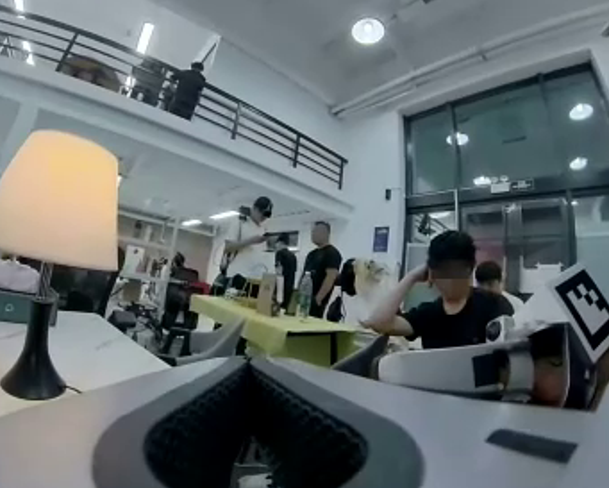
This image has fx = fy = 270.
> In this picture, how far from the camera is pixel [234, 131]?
about 3.81 m
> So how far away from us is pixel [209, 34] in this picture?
about 3.81 m
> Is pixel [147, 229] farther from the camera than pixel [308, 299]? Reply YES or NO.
YES
